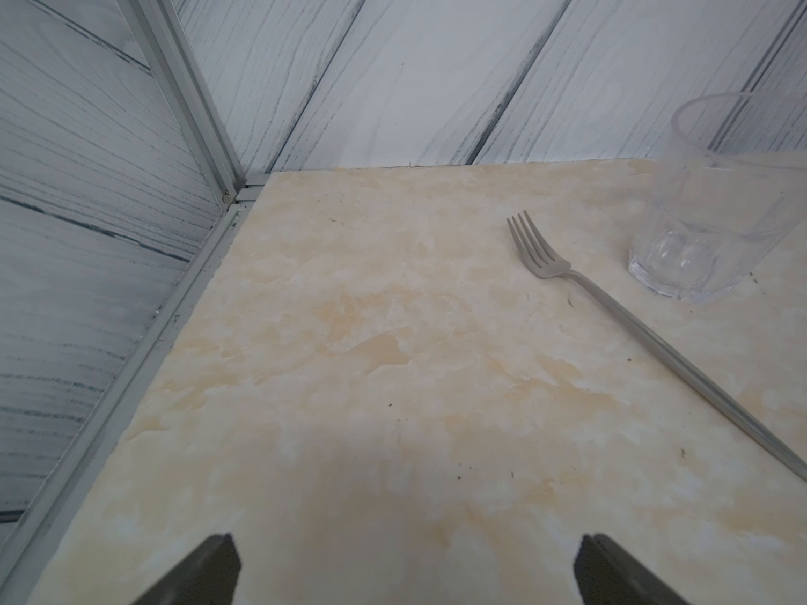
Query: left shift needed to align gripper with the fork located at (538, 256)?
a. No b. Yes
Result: a
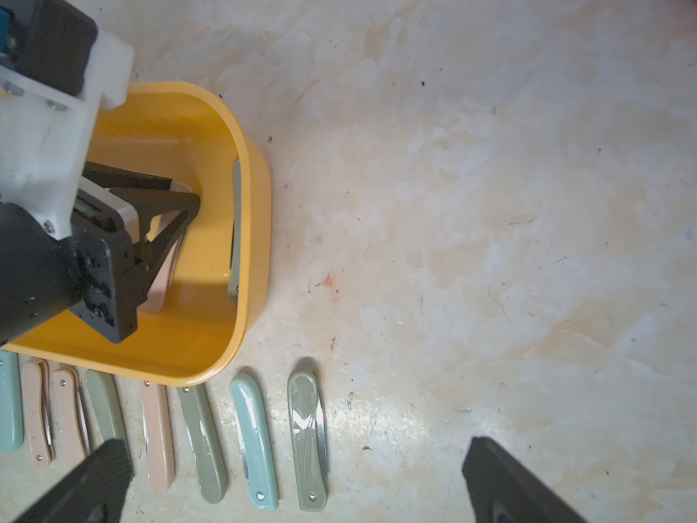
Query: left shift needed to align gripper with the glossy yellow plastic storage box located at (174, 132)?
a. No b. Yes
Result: b
